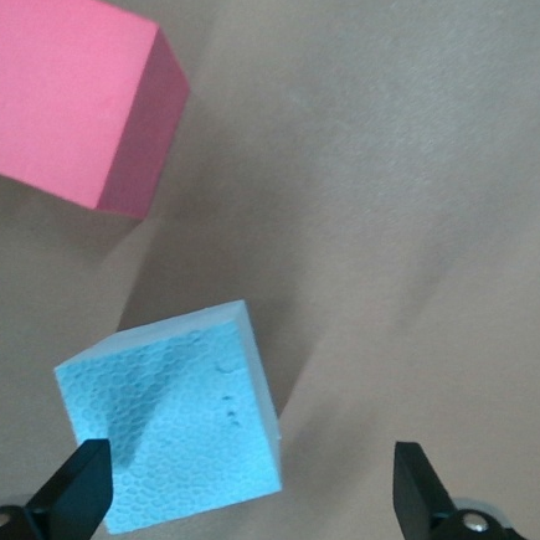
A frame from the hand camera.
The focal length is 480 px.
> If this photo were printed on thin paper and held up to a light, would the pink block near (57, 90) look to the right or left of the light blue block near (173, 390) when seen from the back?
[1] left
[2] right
2
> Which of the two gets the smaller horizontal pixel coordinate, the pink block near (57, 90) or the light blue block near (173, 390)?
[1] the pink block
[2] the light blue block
1
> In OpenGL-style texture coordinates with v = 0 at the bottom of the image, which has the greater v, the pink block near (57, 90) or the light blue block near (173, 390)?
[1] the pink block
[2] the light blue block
1
